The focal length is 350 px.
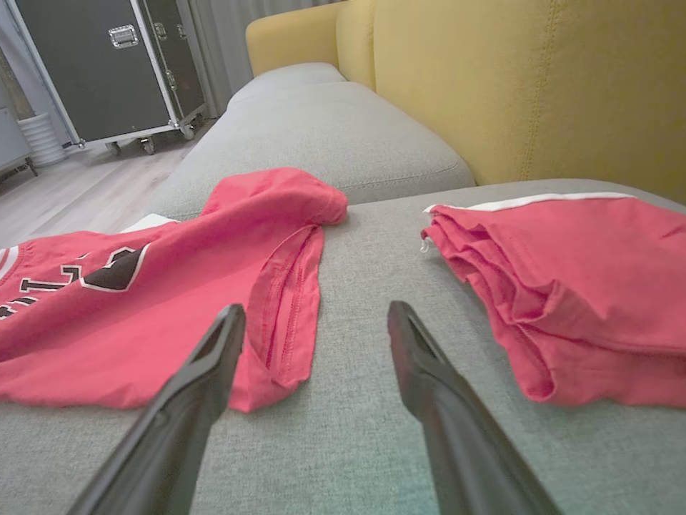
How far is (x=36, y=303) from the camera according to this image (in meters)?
0.211

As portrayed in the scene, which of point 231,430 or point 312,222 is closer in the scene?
point 231,430

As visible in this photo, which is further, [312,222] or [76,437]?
[312,222]

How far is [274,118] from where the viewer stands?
0.875m

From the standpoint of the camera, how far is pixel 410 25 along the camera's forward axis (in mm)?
905

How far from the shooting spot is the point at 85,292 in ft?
0.730

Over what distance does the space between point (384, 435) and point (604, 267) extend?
0.437 ft

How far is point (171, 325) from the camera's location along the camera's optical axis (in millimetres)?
213

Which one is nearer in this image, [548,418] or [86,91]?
[548,418]

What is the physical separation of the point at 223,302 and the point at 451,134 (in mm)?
608

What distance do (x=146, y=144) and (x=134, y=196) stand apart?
89.5 centimetres

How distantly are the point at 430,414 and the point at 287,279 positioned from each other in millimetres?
180

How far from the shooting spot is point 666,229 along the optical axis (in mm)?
233

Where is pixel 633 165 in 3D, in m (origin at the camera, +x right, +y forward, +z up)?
(0.396, 0.515, 0.125)

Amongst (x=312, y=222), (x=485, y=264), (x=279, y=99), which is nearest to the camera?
(x=485, y=264)

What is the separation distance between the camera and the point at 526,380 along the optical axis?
0.498 ft

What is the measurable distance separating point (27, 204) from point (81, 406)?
239.1cm

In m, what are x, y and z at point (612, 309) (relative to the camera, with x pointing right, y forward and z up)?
(0.113, 0.154, -0.022)

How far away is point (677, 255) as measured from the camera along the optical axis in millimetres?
205

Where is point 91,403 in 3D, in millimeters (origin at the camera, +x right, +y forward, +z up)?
(-134, 169, -77)

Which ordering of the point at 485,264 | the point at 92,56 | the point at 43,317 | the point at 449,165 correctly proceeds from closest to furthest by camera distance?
the point at 485,264 < the point at 43,317 < the point at 449,165 < the point at 92,56

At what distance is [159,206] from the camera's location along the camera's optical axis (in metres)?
0.556

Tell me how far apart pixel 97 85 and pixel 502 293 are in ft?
9.136
